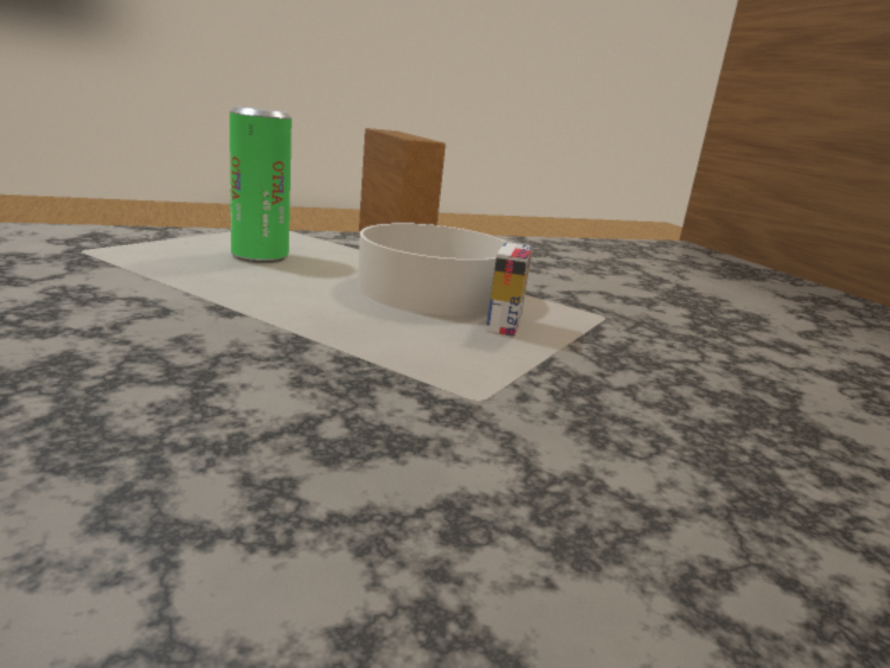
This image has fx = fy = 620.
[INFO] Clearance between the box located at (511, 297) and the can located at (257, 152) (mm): 215 mm
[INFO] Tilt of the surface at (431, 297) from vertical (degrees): 1°
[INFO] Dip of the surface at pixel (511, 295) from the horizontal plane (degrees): 90°
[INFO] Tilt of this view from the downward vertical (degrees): 70°
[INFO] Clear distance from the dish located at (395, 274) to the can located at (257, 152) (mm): 81 mm
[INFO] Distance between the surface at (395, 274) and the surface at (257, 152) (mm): 173 mm
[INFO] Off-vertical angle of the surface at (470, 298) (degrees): 1°
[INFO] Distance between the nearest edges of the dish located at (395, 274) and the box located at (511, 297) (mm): 5 mm
